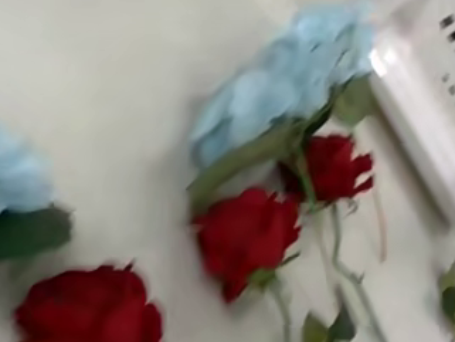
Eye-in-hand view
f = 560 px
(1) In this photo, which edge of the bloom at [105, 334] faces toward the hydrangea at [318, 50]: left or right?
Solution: right
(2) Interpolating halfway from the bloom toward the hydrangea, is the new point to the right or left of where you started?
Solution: right
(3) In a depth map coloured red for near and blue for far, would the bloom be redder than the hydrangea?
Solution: yes
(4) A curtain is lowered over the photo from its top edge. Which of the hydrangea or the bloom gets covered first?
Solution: the hydrangea
